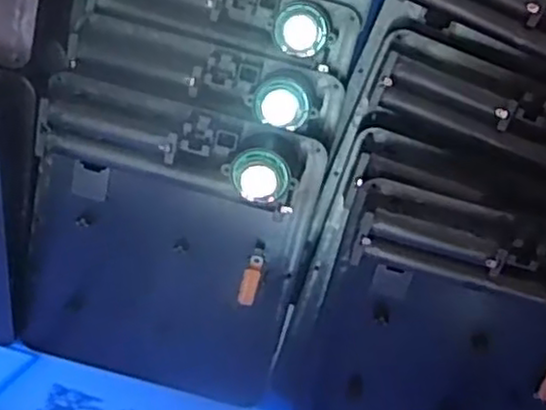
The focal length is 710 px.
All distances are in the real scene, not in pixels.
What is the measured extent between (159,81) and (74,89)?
0.032 metres

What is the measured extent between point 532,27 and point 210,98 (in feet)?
0.411

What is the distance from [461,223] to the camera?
25.3 cm

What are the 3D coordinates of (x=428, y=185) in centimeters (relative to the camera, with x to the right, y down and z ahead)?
(5.9, -0.7, 26.9)

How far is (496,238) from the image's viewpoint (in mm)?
249

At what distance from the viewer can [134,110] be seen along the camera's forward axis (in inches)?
10.79

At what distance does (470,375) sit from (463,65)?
0.128m

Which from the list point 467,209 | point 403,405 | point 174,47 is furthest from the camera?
point 403,405

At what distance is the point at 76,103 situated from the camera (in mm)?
272

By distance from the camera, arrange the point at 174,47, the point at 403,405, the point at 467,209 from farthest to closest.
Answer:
the point at 403,405
the point at 174,47
the point at 467,209

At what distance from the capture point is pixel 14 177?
28.0cm

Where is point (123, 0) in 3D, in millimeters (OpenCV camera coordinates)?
(-60, -82, 286)

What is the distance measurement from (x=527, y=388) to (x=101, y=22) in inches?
8.97

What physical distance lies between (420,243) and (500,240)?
0.092ft

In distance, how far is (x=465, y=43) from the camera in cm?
27.2

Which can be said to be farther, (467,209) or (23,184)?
(23,184)

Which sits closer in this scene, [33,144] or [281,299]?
[33,144]

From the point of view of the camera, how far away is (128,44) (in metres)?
0.284

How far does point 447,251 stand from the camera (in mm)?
252

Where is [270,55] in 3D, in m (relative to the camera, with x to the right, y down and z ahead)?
(-0.001, -0.060, 0.282)

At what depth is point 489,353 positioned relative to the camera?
0.286 metres

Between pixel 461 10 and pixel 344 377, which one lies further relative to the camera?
pixel 344 377

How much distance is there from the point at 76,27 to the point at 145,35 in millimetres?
27
